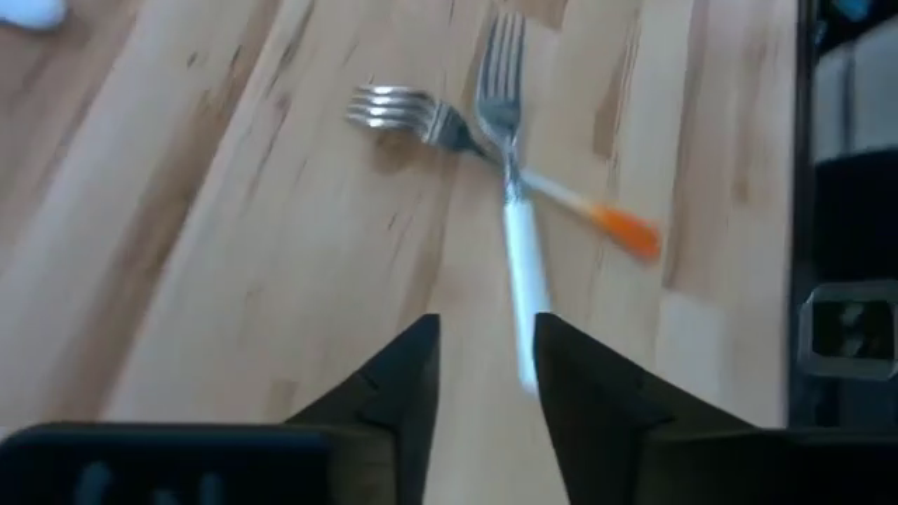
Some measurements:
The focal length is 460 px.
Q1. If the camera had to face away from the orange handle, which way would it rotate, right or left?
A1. left

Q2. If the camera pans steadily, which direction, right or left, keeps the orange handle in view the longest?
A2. right

